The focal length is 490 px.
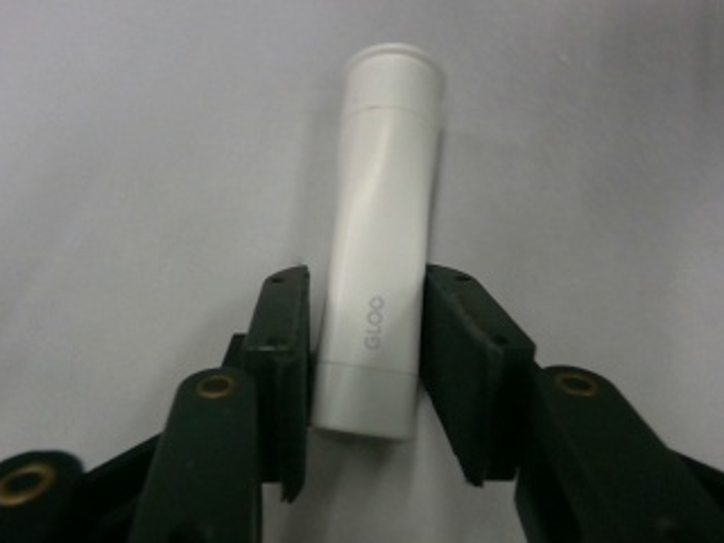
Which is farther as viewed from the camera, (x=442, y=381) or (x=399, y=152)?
(x=399, y=152)

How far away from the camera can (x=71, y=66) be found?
140 mm

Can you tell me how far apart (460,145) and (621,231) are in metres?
0.05

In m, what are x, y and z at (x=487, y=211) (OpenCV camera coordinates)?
(0.033, -0.016, 0.134)

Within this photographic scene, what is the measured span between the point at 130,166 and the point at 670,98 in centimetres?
16.3

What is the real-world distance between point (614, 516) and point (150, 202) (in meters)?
0.12

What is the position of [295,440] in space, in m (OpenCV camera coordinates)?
(-0.010, 0.024, 0.069)

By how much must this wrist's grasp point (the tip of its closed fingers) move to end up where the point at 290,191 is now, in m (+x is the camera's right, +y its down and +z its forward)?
(-0.021, -0.028, 0.017)

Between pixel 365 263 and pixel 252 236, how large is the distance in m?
0.05

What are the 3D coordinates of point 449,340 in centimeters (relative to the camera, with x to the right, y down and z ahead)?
(1.4, 1.1, 8.1)

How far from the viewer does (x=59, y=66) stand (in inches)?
5.48

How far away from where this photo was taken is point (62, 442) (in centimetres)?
9.8

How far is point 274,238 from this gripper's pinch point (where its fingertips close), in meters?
0.03

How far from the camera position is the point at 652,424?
115 millimetres

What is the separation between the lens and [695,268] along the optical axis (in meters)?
0.13

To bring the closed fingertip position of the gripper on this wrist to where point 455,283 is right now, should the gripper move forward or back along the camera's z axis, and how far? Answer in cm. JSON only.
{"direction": "back", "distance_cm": 2.4}

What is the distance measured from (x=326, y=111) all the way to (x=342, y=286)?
0.07 m

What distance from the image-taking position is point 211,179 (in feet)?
0.42

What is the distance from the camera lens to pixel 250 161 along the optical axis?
132 mm

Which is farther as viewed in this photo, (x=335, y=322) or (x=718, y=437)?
(x=718, y=437)

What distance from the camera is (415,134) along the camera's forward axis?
111 mm

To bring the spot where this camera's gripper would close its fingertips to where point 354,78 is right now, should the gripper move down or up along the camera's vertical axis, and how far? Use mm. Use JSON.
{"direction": "up", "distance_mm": 55}

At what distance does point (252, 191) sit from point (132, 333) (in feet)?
0.15

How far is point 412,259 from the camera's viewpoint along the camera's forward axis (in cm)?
8.9

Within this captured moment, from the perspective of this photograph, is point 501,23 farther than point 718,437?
Yes

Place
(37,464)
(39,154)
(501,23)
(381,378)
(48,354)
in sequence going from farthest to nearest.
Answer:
1. (501,23)
2. (39,154)
3. (48,354)
4. (381,378)
5. (37,464)

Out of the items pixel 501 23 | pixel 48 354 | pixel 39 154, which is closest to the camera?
pixel 48 354
